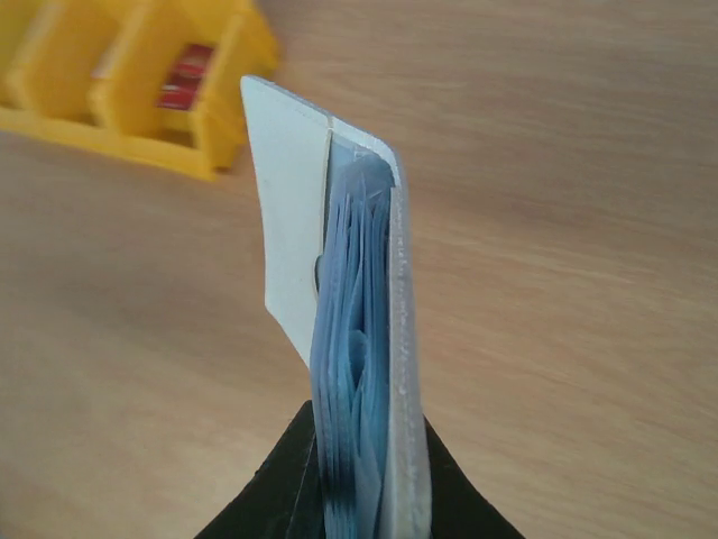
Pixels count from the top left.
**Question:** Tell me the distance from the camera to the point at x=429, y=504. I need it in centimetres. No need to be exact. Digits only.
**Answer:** 5

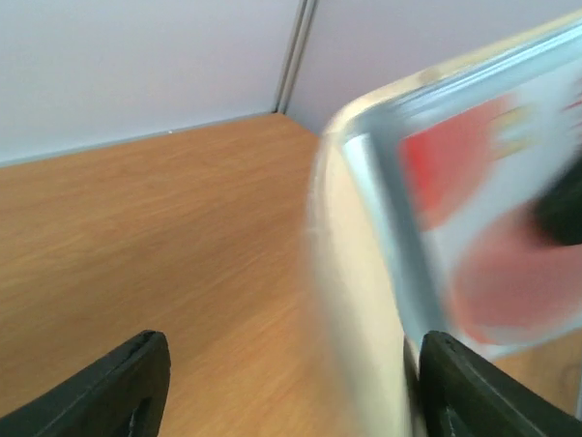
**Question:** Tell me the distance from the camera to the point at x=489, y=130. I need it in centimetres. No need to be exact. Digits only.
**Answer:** 9

